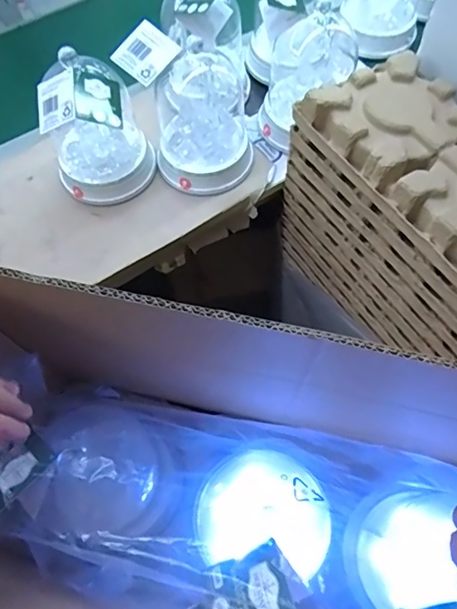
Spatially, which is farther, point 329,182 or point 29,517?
point 329,182

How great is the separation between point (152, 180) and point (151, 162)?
2.8cm

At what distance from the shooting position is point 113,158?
725 millimetres

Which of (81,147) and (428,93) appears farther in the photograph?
(81,147)

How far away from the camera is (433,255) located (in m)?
0.526

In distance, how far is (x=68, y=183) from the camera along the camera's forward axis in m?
0.727

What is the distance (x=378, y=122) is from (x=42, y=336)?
1.567 ft

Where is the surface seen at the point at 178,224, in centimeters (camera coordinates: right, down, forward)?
(-7.7, -12.2, 71.6)

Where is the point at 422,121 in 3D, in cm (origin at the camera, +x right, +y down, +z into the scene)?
(24.5, -23.2, 59.2)

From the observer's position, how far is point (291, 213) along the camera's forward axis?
803 mm

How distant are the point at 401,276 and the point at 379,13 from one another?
55.1 cm

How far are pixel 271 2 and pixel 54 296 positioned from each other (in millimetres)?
490

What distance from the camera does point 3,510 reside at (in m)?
0.382

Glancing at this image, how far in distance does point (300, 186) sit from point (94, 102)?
317mm

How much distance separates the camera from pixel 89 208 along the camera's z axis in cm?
73.7

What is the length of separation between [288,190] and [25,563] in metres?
0.616

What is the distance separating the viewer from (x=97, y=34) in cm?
110.9

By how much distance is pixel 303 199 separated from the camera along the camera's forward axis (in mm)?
733

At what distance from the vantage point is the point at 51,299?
45.9cm

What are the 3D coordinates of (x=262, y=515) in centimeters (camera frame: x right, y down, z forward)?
(3.7, 22.6, 49.9)

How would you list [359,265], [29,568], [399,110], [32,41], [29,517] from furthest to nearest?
[32,41], [359,265], [399,110], [29,568], [29,517]

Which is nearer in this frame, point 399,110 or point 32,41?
point 399,110

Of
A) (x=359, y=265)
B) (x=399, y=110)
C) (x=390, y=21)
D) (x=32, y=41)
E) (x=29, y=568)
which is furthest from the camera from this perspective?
(x=32, y=41)
